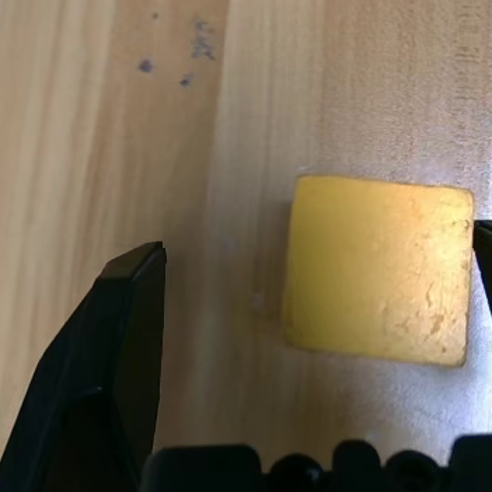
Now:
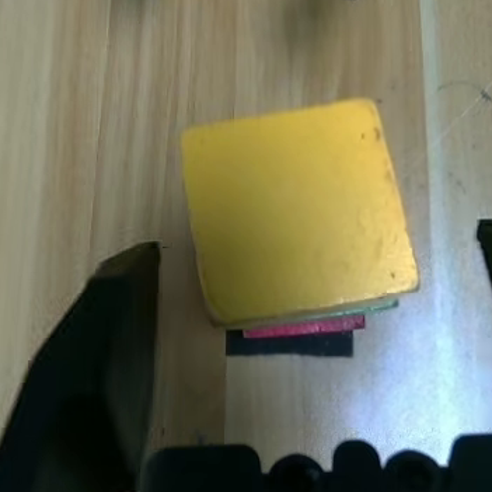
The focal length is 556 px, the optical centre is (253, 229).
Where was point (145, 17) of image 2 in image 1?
out of view
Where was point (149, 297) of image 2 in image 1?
on the gripper
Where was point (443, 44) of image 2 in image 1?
out of view
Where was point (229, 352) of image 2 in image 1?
out of view
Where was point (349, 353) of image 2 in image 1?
out of view
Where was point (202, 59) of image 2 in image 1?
out of view
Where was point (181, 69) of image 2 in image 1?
out of view
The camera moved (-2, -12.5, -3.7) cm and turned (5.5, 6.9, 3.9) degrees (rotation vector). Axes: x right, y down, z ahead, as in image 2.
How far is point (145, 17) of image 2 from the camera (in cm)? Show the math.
Same point in image 1: out of view, so can't triangulate
Estimated depth ≈ 24.3 cm
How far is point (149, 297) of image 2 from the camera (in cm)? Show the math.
Same point in image 1: it moves with the camera, so can't triangulate
Estimated depth ≈ 10.6 cm
